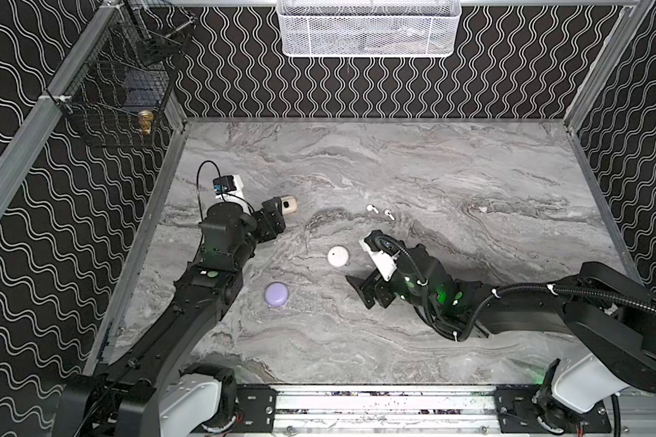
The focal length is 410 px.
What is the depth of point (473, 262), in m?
0.954
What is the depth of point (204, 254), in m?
0.656
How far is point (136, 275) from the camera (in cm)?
94.4
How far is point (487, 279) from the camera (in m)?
0.929
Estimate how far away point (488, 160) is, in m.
1.140
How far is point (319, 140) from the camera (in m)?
1.183
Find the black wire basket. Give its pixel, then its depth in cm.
(125, 79), 92.5 cm
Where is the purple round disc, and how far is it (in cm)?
(276, 294), 88.9 cm
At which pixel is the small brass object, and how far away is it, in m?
(146, 116), 0.832 m
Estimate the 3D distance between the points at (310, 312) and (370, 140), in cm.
51.2
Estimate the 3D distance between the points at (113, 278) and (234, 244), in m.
0.473
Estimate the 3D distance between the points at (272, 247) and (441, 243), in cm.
39.9
